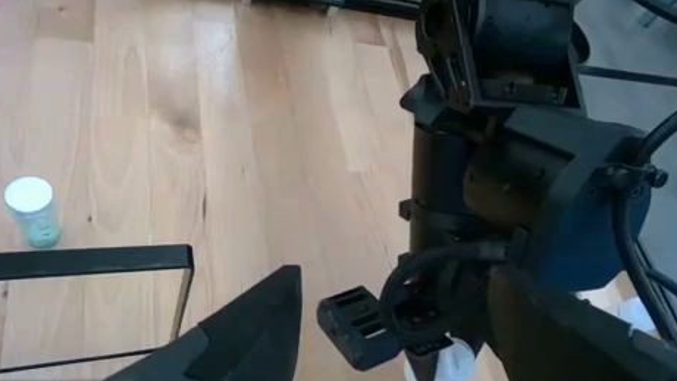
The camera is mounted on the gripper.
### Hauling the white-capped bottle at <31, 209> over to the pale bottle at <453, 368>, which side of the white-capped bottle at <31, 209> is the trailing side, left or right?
left

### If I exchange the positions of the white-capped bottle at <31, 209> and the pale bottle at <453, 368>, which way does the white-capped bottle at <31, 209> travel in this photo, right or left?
right

